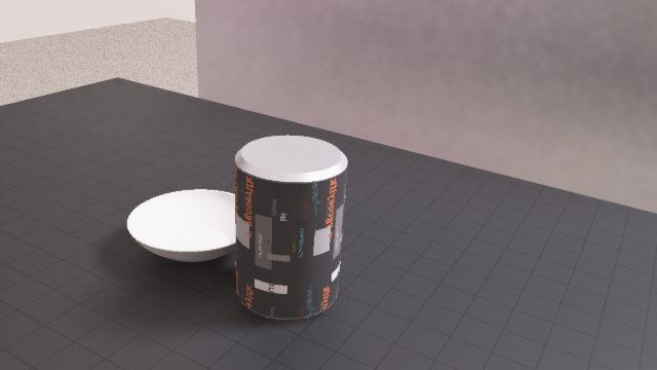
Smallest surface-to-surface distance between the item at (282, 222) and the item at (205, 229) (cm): 0.6 cm
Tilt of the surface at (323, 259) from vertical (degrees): 0°
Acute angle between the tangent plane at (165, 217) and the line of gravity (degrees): 50°
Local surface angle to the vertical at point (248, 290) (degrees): 0°
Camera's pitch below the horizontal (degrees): 25°
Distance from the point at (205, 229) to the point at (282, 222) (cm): 15.4 cm
